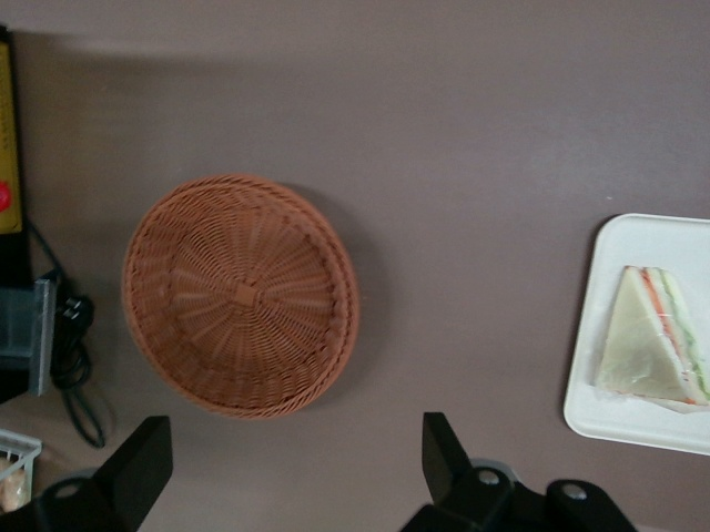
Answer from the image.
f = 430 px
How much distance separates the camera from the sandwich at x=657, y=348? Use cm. 48 centimeters
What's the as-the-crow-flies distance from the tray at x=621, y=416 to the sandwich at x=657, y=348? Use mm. 91 millimeters
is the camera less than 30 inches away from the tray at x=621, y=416 yes
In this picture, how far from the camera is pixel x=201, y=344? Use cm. 56 centimeters
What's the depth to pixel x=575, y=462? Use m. 0.53 meters
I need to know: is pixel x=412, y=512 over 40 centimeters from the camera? yes
